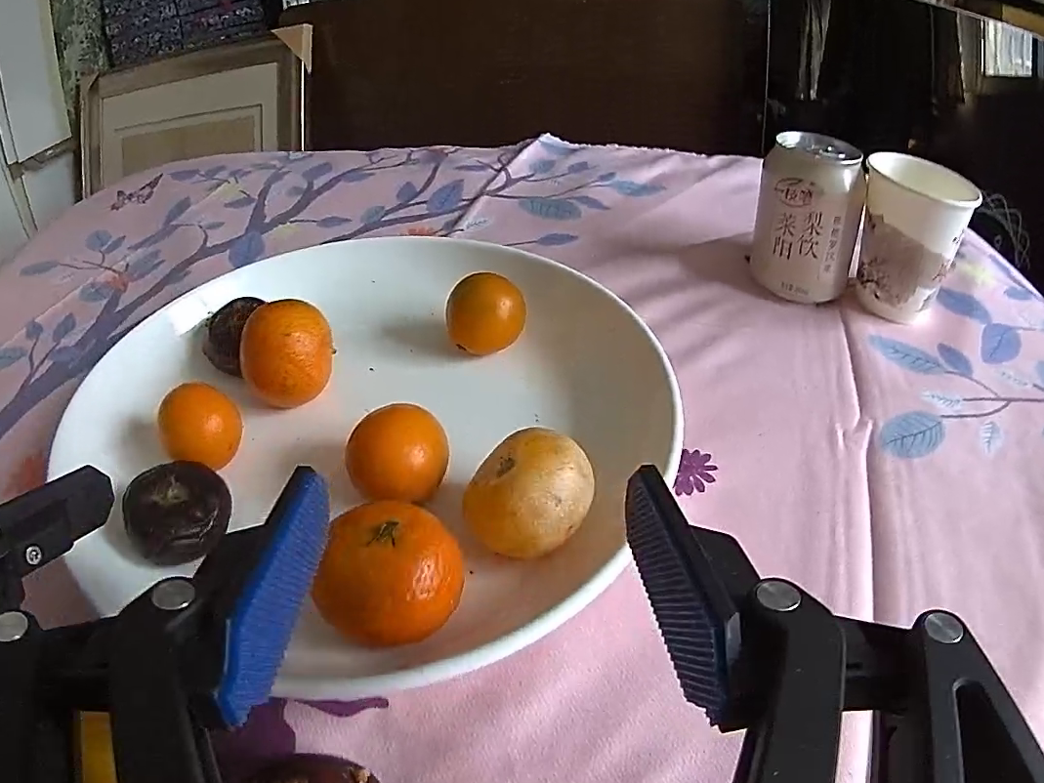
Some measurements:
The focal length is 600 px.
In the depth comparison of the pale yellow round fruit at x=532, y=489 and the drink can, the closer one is the pale yellow round fruit.
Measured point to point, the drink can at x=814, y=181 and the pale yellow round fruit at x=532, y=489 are 231mm apart.
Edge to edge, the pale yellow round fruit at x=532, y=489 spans 36mm.
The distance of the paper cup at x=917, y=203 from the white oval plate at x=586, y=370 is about 199mm.
